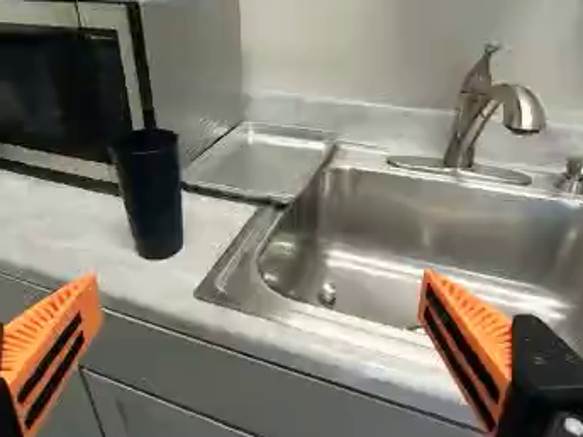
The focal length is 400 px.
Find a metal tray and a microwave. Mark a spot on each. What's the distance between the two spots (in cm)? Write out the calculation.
Metal tray: pixel (265, 161), depth ≈ 84.3 cm
Microwave: pixel (55, 77), depth ≈ 65.1 cm
Difference in the image plane ≈ 36.5 cm
Depth difference = 84.3 − 65.1 = 19.2 cm
Distance = √(difference in the image plane² + depth difference²) = √(36.5² + 19.2²) = 41.2 cm
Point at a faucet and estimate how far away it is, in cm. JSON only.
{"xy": [471, 97], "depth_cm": 72.1}
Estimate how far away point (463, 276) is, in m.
0.81
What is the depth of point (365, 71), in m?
0.88
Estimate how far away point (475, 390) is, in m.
0.14
